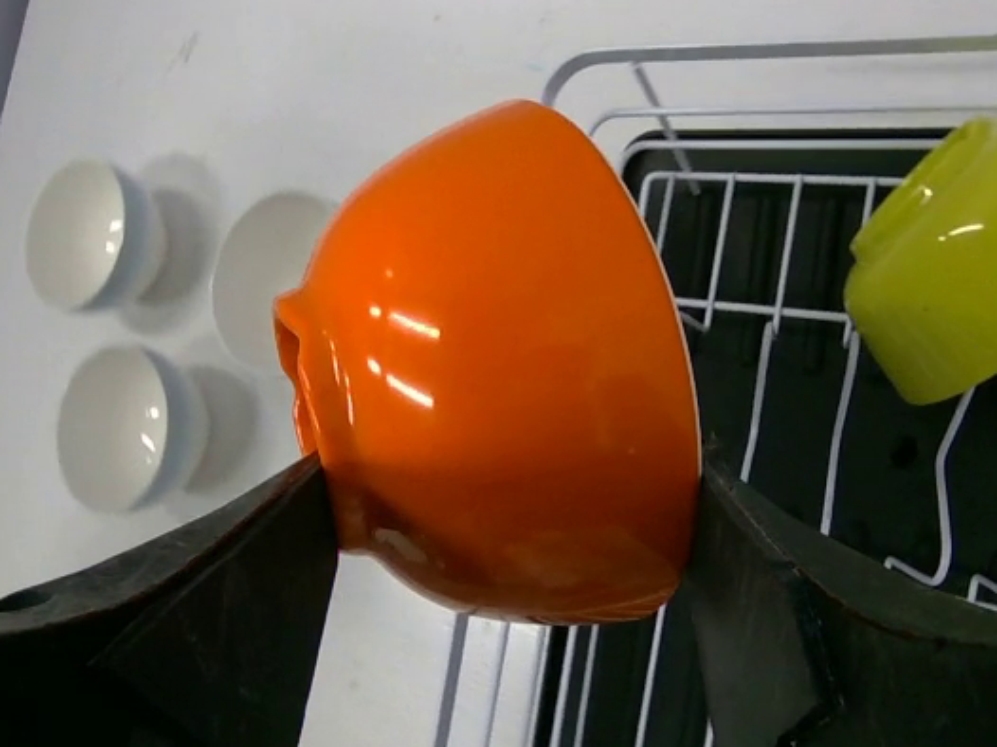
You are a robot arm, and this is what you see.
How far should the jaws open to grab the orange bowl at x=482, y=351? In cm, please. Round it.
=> Around 7 cm
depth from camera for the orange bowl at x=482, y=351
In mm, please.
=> Around 119 mm
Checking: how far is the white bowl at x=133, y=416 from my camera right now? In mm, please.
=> Around 553 mm
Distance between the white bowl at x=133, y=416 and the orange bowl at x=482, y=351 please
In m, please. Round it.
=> Around 0.52 m
